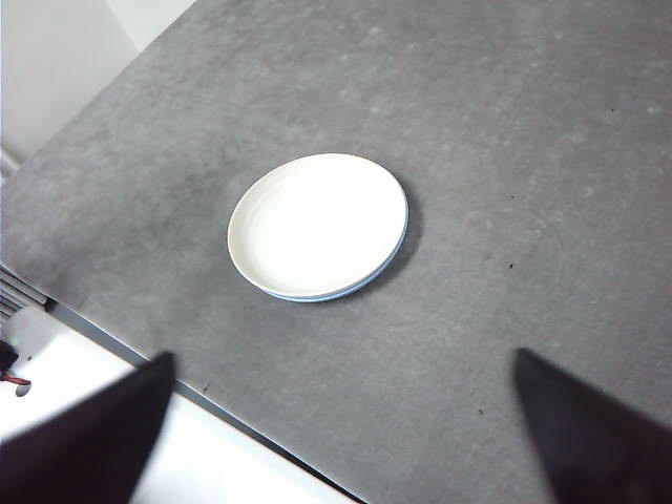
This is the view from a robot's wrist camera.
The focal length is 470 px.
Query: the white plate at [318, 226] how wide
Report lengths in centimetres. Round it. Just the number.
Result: 20
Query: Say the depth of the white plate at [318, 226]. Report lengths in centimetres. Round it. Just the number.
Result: 55
